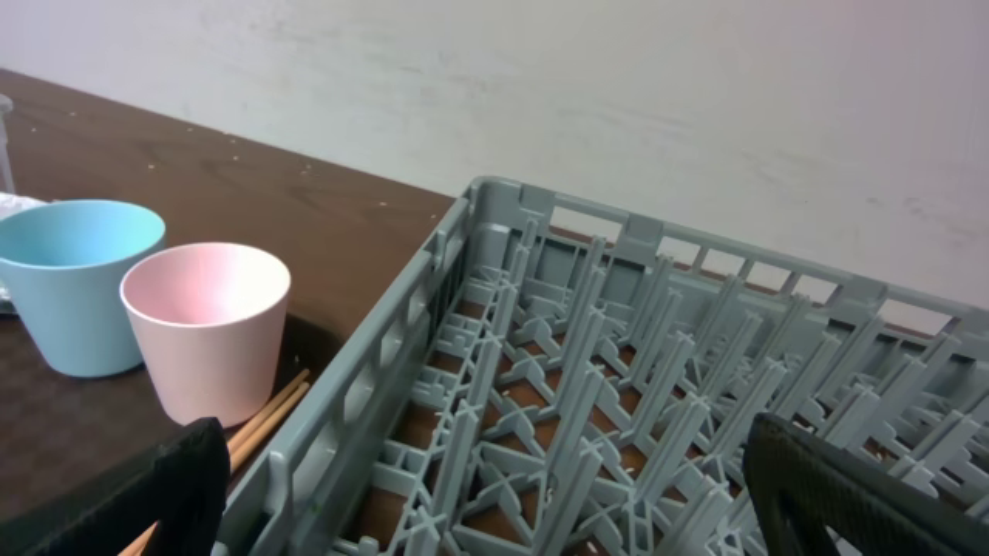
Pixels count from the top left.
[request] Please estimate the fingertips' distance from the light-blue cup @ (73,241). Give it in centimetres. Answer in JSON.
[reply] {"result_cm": 31.4}
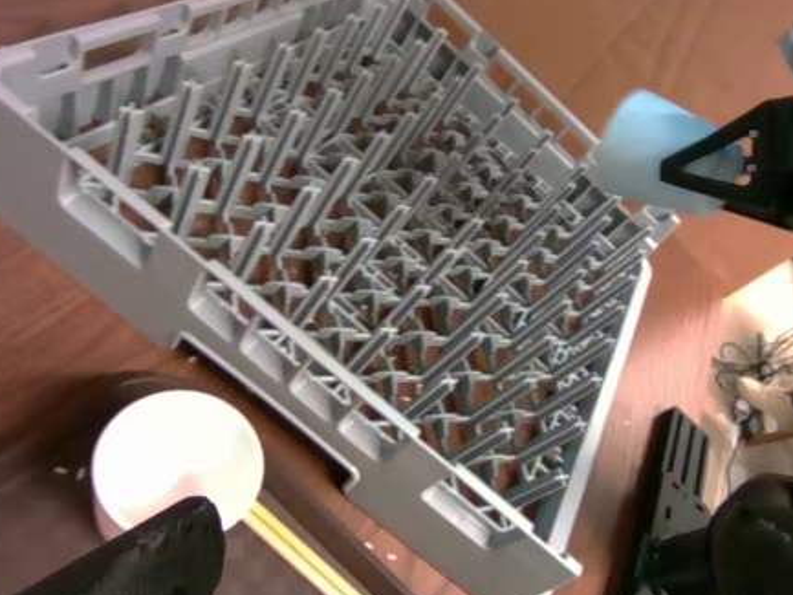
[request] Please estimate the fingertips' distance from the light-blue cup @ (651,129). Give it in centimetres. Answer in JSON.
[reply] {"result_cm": 36.8}
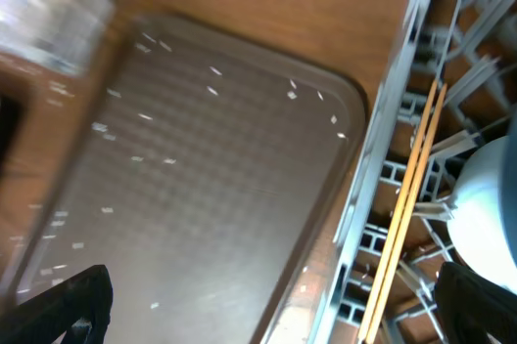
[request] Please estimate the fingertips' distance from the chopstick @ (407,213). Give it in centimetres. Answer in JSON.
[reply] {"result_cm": 21.7}
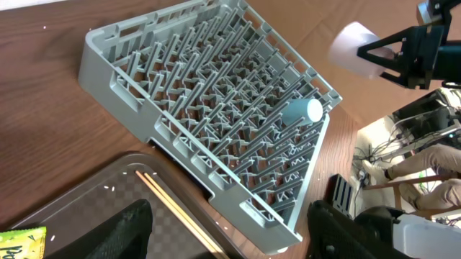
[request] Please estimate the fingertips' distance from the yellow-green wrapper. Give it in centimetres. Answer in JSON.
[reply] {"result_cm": 30.4}
